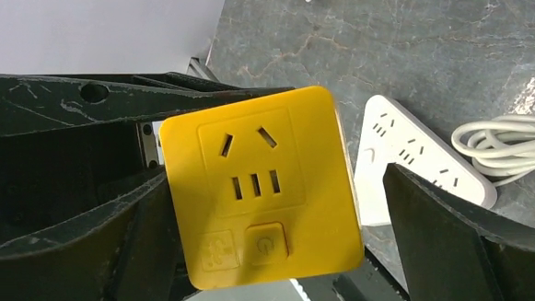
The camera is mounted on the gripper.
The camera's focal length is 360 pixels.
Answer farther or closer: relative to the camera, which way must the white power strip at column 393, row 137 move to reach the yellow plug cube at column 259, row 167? Closer
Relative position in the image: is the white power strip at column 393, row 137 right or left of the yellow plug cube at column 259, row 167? Right
